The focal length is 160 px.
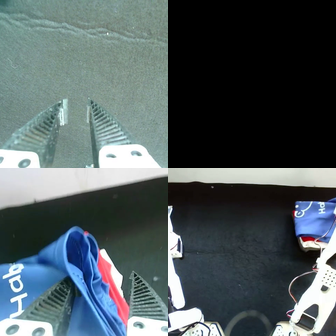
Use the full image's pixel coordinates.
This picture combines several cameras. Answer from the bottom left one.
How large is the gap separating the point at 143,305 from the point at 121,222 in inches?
9.07

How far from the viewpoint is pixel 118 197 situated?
323 mm

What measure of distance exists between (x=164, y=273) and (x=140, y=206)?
0.138 metres

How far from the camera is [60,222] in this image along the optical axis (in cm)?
29.3

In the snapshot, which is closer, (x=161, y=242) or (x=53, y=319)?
(x=53, y=319)

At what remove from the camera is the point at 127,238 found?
0.938 ft

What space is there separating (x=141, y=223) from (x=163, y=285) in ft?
0.387

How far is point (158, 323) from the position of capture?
0.077m

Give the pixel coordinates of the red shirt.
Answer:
(109,280)

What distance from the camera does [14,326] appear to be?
76 millimetres

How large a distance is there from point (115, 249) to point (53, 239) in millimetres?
109

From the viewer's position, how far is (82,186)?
0.303 meters

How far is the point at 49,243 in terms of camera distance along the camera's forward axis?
0.901ft

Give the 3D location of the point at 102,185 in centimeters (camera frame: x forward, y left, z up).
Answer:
(31.7, -3.7, 13.4)

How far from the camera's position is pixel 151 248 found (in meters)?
0.280

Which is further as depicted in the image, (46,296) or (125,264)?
(125,264)

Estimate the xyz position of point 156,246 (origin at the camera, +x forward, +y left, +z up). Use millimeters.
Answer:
(281, -128, 10)
